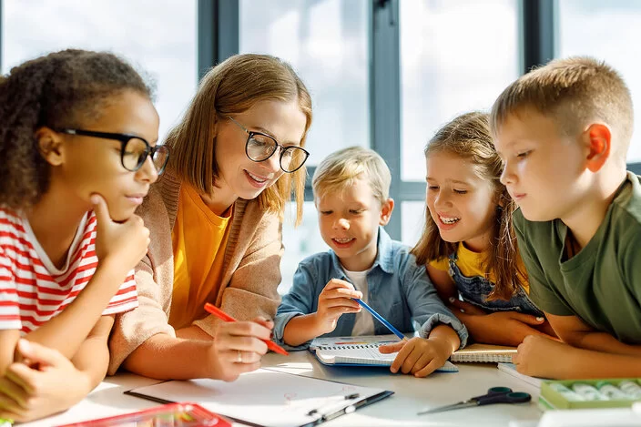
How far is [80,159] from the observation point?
833mm

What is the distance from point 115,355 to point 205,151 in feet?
1.44

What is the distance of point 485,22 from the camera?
2.69m

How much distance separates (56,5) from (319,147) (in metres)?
1.24

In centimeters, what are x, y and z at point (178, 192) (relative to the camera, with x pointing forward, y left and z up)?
(122, 29, 4)

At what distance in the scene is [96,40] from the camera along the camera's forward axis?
2449 mm

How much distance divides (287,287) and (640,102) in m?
1.55

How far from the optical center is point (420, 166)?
2625 millimetres

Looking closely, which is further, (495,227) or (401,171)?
(401,171)

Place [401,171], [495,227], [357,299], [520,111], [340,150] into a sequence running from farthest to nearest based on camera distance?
[401,171] > [340,150] > [495,227] > [357,299] > [520,111]

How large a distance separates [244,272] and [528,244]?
0.58m

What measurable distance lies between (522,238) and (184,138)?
71 centimetres

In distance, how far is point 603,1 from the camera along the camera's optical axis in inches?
96.4

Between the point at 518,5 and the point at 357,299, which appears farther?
the point at 518,5

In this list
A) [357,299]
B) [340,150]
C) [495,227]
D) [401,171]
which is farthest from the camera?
[401,171]

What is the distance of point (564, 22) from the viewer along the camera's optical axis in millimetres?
2561

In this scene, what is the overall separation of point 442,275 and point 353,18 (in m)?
1.47

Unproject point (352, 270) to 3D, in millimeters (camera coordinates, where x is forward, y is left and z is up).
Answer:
(1598, -87, -155)

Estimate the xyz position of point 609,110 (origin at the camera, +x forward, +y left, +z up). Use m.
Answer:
(0.96, -0.47, 0.17)

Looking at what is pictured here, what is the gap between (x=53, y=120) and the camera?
0.82 metres

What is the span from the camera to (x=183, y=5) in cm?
246

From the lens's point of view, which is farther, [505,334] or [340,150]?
[340,150]

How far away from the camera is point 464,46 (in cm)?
268
